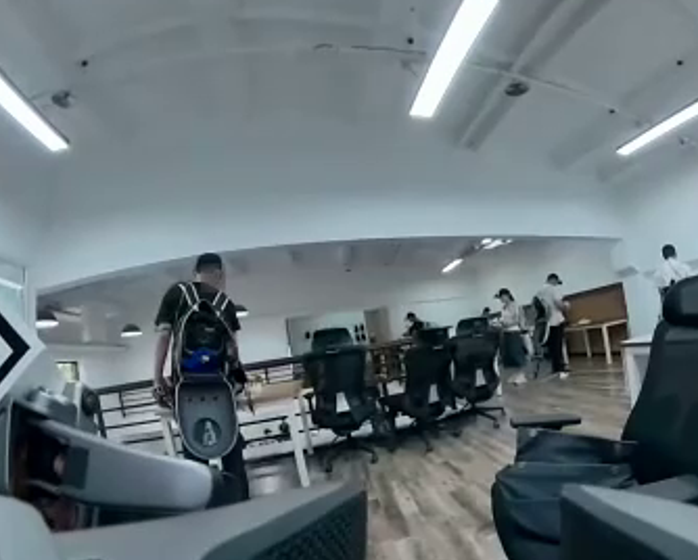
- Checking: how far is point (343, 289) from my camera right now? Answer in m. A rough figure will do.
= 5.8
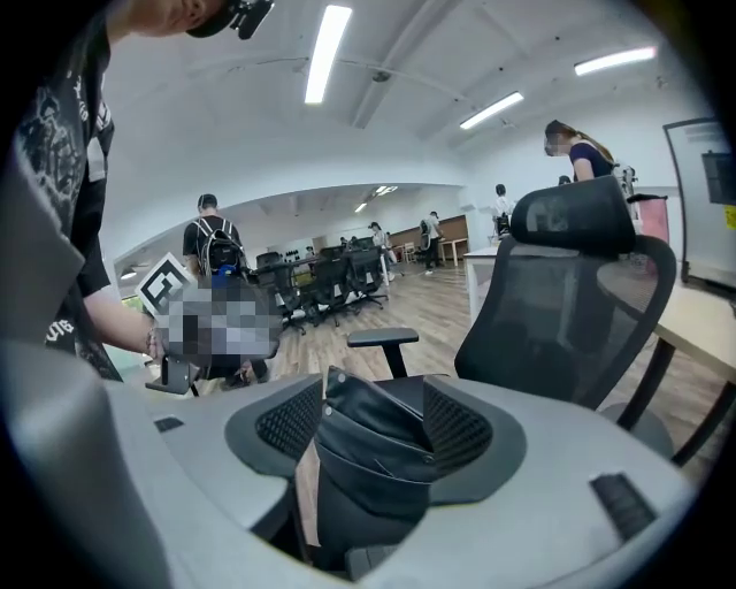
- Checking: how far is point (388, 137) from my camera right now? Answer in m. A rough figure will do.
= 3.0
